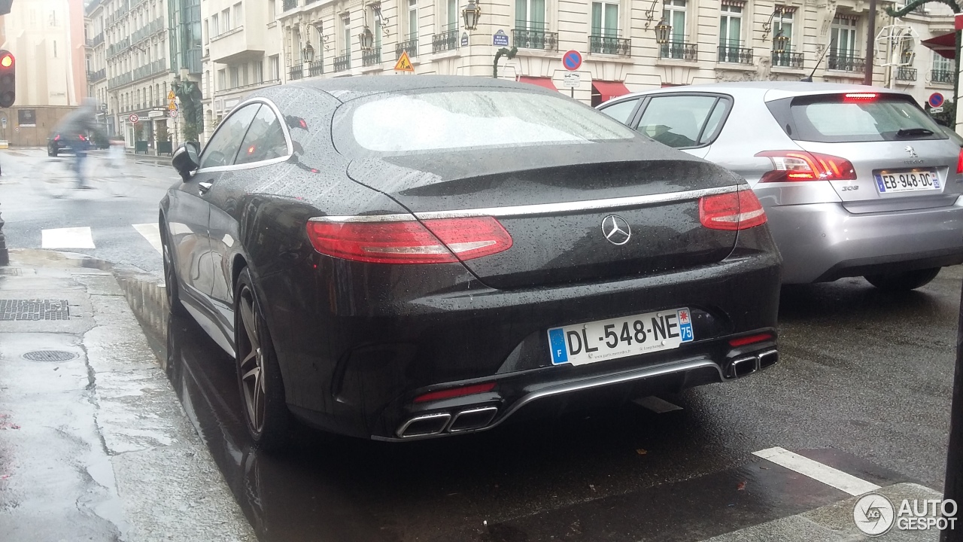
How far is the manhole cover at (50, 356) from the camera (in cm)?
505.5
